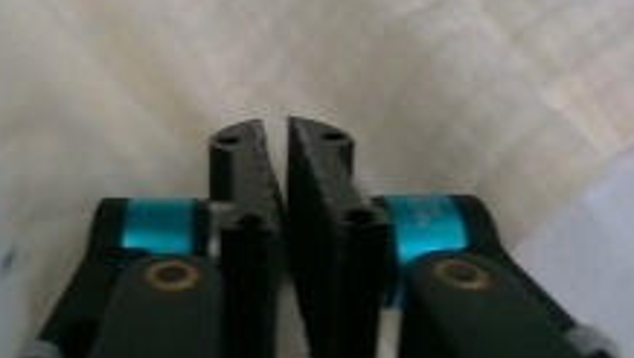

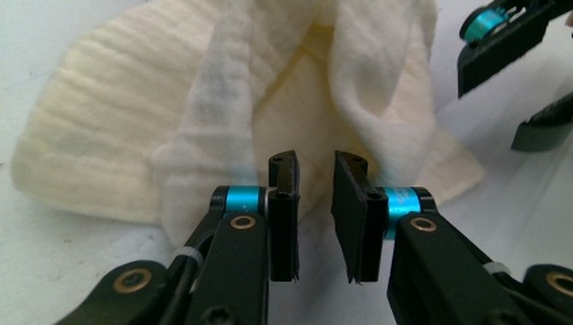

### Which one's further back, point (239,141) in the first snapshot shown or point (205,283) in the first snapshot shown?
Point (239,141) in the first snapshot shown is the farther one.

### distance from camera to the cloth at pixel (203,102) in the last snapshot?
It's 83 mm away.

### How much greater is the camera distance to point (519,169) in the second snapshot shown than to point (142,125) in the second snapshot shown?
58 mm farther.

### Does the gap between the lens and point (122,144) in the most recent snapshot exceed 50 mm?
yes

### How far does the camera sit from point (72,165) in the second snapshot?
Approximately 81 mm.

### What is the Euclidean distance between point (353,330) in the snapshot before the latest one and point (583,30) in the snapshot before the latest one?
They're about 94 mm apart.

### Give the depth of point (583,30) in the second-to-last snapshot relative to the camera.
The camera is 141 mm from point (583,30) in the second-to-last snapshot.

